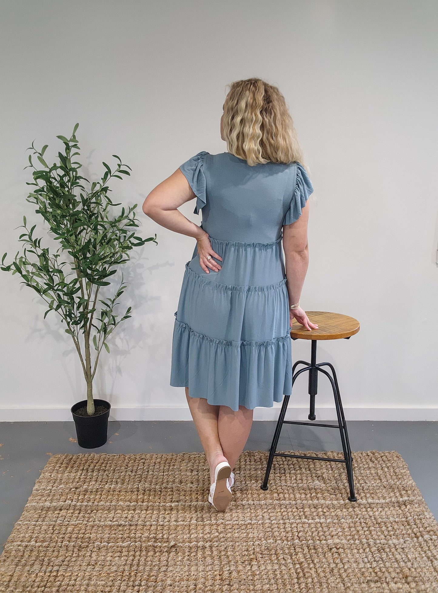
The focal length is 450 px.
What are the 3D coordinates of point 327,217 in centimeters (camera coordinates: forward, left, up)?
(248, -60, 43)

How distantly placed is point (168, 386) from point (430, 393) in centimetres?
157

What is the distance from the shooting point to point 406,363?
8.75 feet

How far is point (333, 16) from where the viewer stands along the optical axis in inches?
89.6

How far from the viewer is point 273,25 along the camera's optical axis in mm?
2283

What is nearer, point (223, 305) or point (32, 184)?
point (223, 305)

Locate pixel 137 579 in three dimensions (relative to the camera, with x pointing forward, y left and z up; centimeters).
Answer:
(154, 28, -96)

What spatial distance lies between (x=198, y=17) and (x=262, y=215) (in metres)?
1.31

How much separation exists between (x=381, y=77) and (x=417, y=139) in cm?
37

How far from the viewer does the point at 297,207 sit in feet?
5.39

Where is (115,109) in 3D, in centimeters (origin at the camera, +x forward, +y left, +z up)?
(237, 54, 98)

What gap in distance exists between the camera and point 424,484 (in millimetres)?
2068

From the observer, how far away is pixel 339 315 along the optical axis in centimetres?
215

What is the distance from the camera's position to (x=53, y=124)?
238 centimetres

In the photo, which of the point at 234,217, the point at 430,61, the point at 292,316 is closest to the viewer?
the point at 234,217

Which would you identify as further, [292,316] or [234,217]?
[292,316]

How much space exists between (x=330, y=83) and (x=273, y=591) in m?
2.29

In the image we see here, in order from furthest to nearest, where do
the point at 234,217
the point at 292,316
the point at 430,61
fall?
the point at 430,61 → the point at 292,316 → the point at 234,217

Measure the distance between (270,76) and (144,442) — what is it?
6.71 ft

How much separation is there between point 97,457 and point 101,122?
1.73 metres

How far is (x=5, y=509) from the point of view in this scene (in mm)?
1901

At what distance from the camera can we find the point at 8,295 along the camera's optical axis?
2566 millimetres
